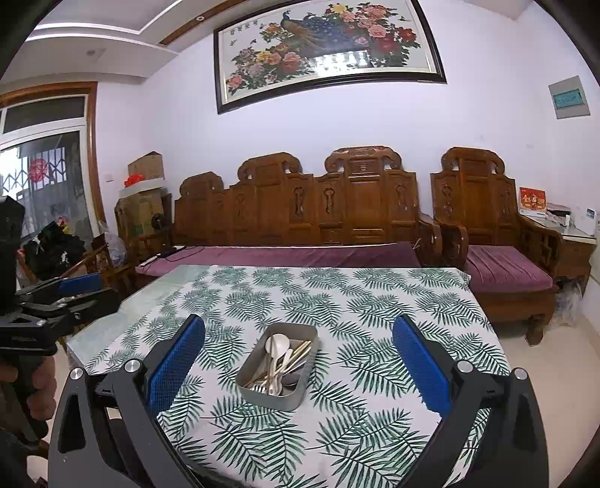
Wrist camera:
<question>Between pixel [332, 165] and pixel [482, 285], what's closest to the camera?</question>
<answer>That would be pixel [482, 285].</answer>
<question>Has pixel [257, 418] got more than 7.1 in of space between it and the camera? Write 1 for yes and 0 for no.</question>
<answer>1</answer>
<question>Distance from pixel [260, 311] to pixel [482, 285]?</question>
<answer>Looks like 37.1 in.</answer>
<question>Give me the range from the camera to pixel [125, 189].</question>
<answer>Depth: 69.1 in.</answer>
<question>Could you work out the distance between pixel [125, 189] and pixel [332, 165]?</question>
<answer>Estimated: 77.9 in.</answer>
<question>Which is further into the scene, pixel [467, 165] or pixel [260, 311]?</question>
<answer>Pixel [467, 165] is the farther one.</answer>
<question>At what distance from the camera does pixel [396, 120] appear?</question>
<answer>About 50.1 in from the camera.</answer>
<question>What's the straight distance from pixel [257, 418] over to pixel [467, 165]?</question>
<answer>Estimated: 67.5 in.</answer>
